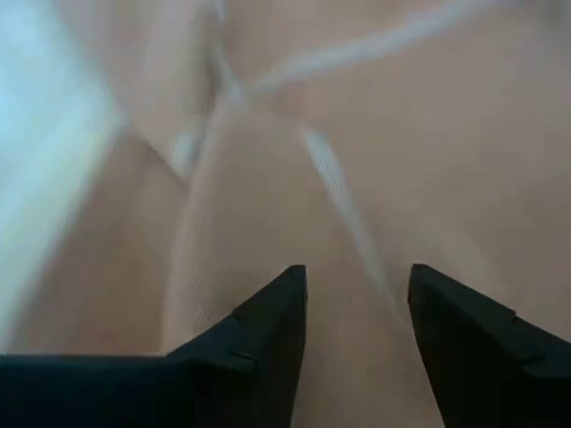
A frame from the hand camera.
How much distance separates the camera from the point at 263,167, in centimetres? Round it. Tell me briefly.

Estimated at 16 cm.

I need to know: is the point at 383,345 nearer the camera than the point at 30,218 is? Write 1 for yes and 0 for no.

1

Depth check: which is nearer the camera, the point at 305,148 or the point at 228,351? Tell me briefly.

The point at 228,351, by the look of it.

